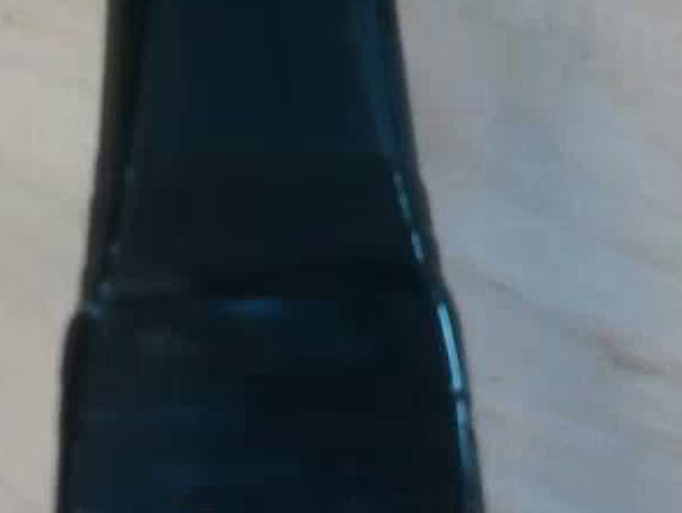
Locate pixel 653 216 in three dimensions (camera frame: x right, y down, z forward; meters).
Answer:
(0.041, -0.005, 0.189)

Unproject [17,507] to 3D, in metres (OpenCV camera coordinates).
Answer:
(-0.039, 0.030, 0.168)

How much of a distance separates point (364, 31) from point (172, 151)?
1.7 centimetres

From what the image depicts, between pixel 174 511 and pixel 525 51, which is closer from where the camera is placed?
pixel 174 511

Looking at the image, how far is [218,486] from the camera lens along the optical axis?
0.083 meters

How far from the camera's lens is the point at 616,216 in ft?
0.618

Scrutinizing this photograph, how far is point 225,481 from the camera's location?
0.272 feet

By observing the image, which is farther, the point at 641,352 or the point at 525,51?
the point at 525,51

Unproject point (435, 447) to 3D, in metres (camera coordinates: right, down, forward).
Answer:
(0.006, 0.012, 0.086)

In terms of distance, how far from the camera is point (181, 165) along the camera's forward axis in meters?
0.094

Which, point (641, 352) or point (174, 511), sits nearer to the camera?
point (174, 511)

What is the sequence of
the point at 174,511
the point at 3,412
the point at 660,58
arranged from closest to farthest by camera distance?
the point at 174,511
the point at 3,412
the point at 660,58

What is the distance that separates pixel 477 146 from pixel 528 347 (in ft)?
0.099

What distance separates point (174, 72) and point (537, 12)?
115 mm

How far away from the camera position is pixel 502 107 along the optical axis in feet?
0.643

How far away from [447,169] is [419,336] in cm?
10.4

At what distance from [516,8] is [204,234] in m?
0.122

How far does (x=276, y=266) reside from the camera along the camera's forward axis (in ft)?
0.296

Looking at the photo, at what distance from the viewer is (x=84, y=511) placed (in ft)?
0.270

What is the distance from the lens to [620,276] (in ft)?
0.605

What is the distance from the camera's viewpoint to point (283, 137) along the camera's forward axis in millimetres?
95

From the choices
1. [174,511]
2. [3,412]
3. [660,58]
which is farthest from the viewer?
[660,58]

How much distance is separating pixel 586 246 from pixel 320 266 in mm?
101
